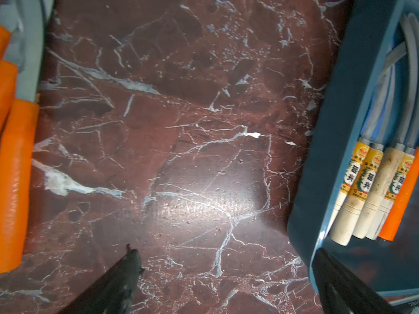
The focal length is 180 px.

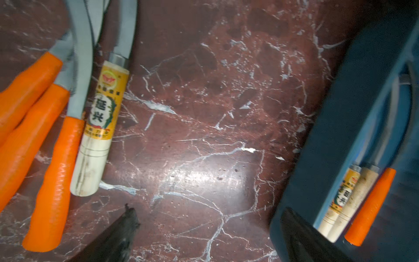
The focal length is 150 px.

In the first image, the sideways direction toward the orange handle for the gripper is right.
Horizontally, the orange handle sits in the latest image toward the left.
